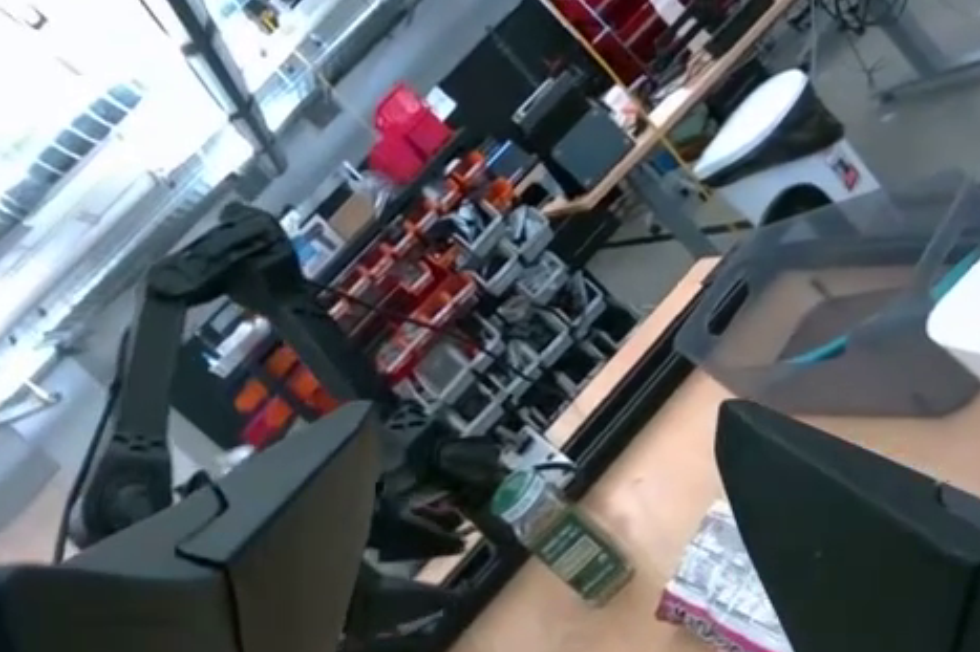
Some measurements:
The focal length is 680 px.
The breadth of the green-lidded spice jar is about 0.045 m.
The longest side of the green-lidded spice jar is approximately 0.114 m.
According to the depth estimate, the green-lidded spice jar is 0.485 m from the camera.
